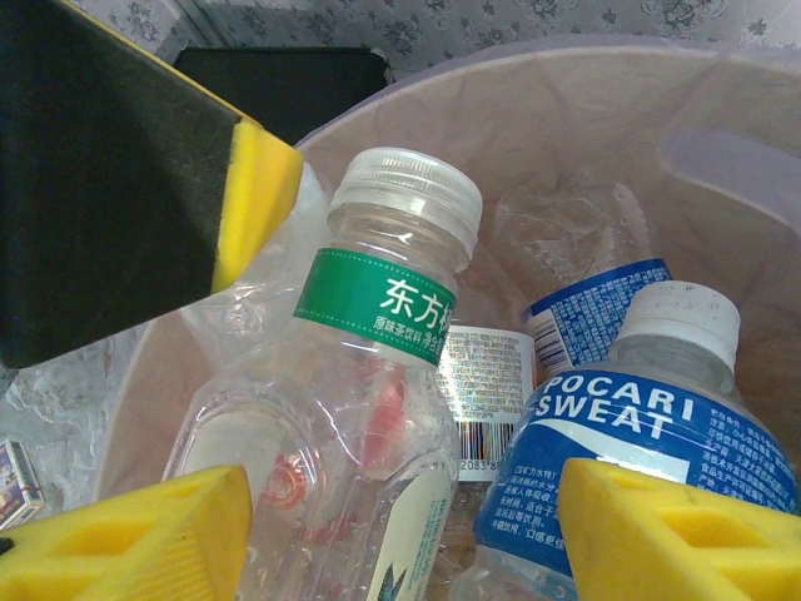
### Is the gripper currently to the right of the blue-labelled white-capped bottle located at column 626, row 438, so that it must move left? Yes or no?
no

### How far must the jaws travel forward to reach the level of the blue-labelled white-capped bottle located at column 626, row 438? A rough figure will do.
around 1 cm

